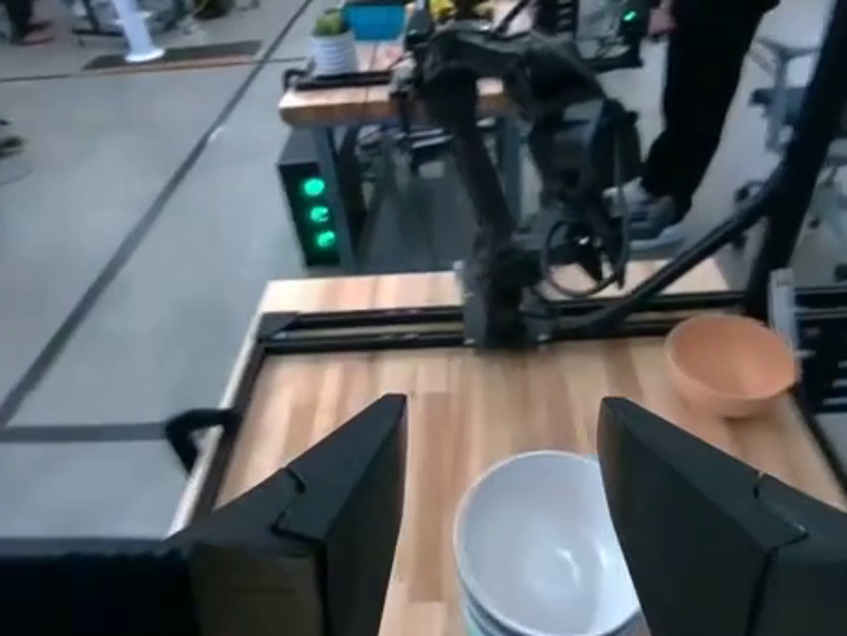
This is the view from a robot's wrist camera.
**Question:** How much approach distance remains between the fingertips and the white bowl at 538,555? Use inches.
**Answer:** Approx. 12.1in

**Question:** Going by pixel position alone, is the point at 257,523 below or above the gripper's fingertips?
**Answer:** Below

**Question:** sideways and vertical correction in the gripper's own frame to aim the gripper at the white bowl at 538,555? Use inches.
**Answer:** Right 2.2in, down 11.8in

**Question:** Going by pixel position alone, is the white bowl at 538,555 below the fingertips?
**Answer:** Yes

